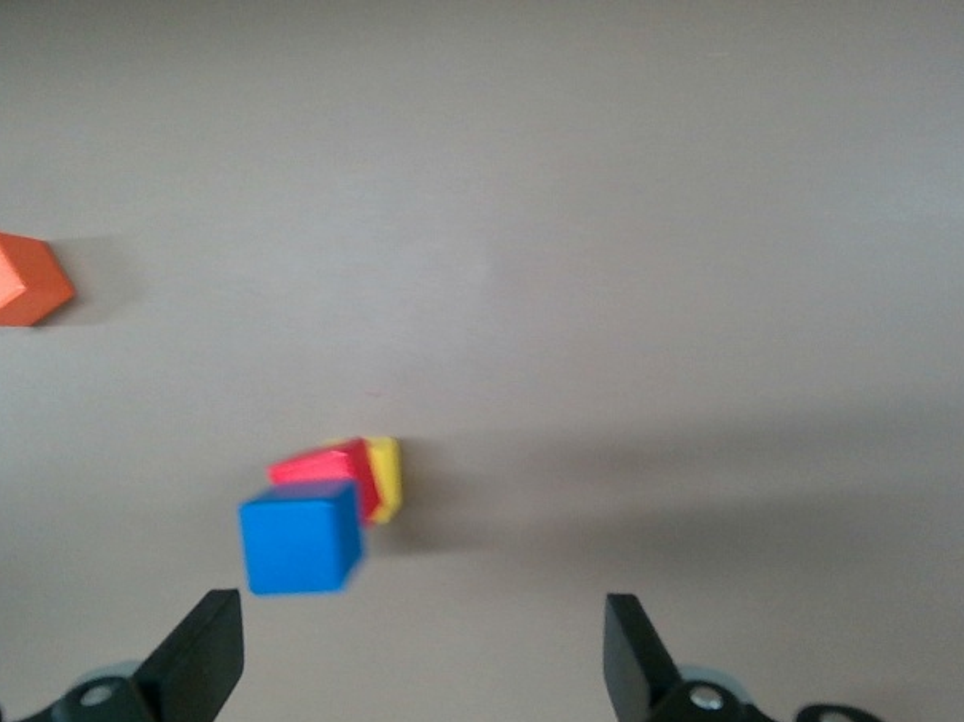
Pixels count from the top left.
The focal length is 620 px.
Q1. Measured only along the gripper's pointing direction, how far away from the fingertips is the blue block at column 300, row 539 (cm)? Just the number.
A1. 14.2

Q2. In the photo, does the blue block at column 300, row 539 appear to the left of the hand?
A2. yes

